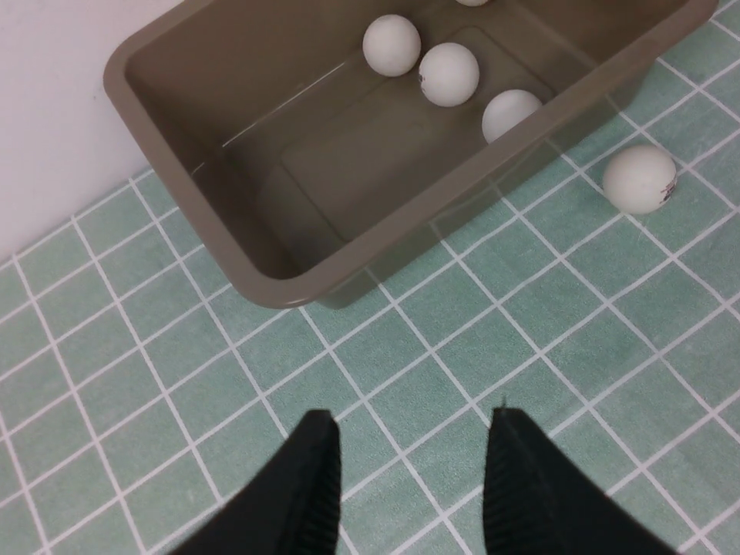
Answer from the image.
The point at column 612, row 122 sits 45 centimeters from the camera.
The point at column 687, row 201 sits 41 centimeters from the camera.
The point at column 672, row 372 sits 37 centimeters from the camera.
The point at column 69, row 257 sits 49 centimeters from the camera.
The point at column 448, row 488 sits 37 centimeters from the camera.
The point at column 145, row 425 sits 42 centimeters from the camera.
